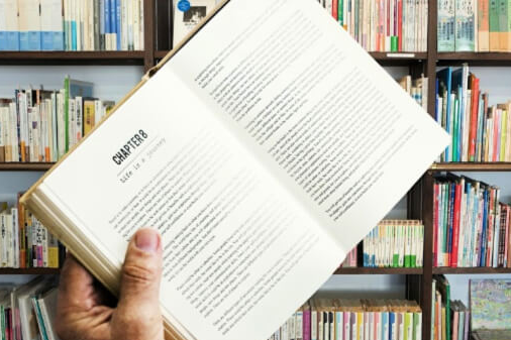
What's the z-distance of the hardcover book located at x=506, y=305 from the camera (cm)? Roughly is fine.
228
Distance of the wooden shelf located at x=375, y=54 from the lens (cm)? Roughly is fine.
193
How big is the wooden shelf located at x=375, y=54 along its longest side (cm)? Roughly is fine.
91
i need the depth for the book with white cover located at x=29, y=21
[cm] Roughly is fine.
196
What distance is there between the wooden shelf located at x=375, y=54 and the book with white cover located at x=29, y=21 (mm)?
1162
